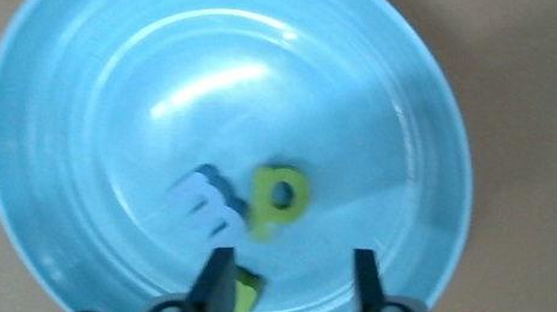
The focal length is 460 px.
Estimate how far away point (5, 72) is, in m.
0.182
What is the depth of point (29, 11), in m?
0.171
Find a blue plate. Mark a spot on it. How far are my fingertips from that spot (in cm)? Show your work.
Where the fingertips would meet: pixel (292, 290), depth ≈ 16.4 cm
Blue plate: pixel (180, 50), depth ≈ 19.1 cm
Forward = object depth - fingertip depth = 19.1 - 16.4 = 2.7 cm
Right of the fingertips ≈ -4.8 cm
Down from the fingertips ≈ -8.9 cm
Total distance = √(forward² + right² + down²) = √(2.7² + (-4.8)² + (-8.9)²) = 10.5 cm
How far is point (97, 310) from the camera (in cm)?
21.4
